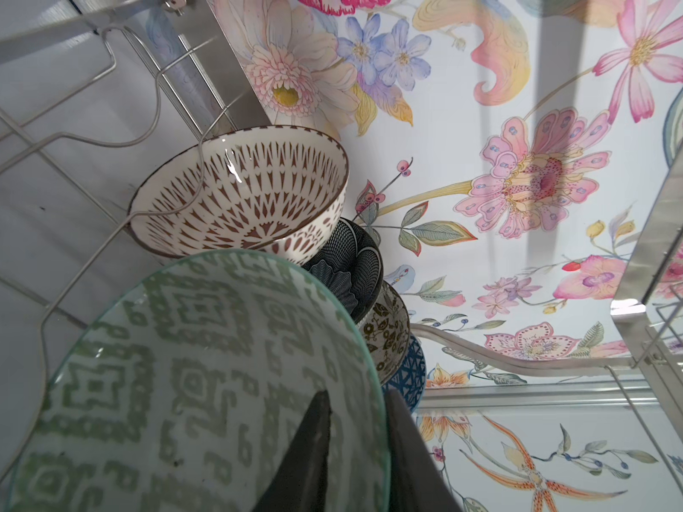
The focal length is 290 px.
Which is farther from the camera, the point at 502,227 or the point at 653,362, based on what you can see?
the point at 502,227

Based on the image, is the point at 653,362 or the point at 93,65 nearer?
the point at 93,65

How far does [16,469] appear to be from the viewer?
96 millimetres

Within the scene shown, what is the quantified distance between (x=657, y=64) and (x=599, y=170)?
92 mm

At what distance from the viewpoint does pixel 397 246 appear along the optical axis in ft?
1.290

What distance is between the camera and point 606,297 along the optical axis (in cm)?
40.6

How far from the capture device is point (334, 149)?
0.555 ft

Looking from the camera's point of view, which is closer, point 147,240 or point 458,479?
point 147,240

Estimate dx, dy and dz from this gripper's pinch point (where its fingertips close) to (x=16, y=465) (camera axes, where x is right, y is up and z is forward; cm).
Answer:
(-10.4, -1.5, 0.0)

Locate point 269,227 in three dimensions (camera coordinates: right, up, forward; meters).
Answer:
(-0.048, 0.019, 0.197)

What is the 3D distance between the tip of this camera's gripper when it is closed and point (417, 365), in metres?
0.225

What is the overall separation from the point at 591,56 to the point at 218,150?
30.2 cm

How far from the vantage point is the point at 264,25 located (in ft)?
0.746

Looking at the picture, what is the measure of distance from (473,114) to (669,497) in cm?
66.1

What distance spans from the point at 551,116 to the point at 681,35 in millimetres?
92

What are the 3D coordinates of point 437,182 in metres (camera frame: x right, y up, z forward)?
(0.110, 0.079, 0.317)

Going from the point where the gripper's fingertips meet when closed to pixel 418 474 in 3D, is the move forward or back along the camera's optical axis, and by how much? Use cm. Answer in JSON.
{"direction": "back", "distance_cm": 3.5}

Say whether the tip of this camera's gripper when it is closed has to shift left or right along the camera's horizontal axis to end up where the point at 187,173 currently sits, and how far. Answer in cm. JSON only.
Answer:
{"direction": "left", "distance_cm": 10.0}

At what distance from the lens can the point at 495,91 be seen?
0.807 ft

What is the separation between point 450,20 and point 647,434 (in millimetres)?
724

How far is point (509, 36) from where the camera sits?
0.711 ft

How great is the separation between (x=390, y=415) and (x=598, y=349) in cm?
61.2

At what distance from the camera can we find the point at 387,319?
0.937 feet

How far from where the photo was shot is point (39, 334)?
136mm

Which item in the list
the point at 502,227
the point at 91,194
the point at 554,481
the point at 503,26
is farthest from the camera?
the point at 554,481

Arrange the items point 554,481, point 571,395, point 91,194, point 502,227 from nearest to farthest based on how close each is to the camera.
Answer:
point 91,194
point 502,227
point 554,481
point 571,395

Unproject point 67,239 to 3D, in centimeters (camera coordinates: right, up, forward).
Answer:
(-13.8, 0.8, 15.1)
